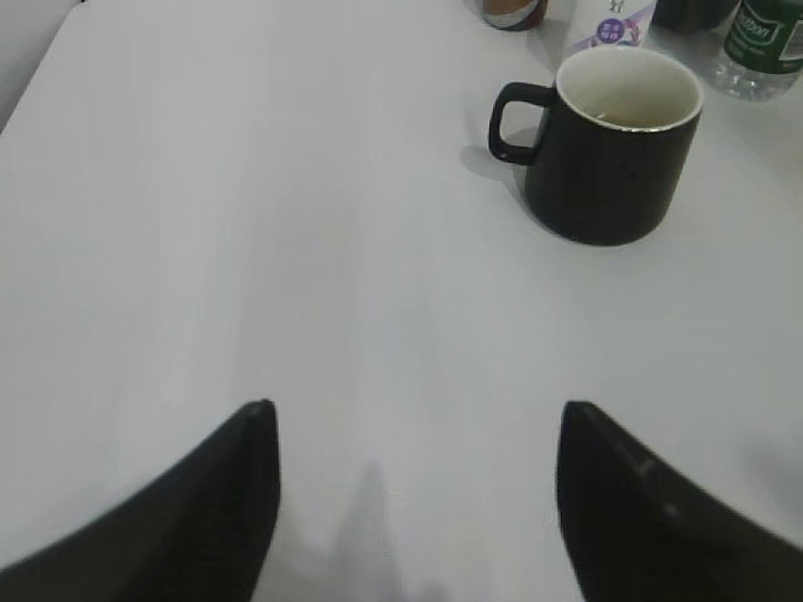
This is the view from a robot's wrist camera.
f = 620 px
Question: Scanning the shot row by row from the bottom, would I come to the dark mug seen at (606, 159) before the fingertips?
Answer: no

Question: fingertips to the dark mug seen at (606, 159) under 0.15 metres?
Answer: no

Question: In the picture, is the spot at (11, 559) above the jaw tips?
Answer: no

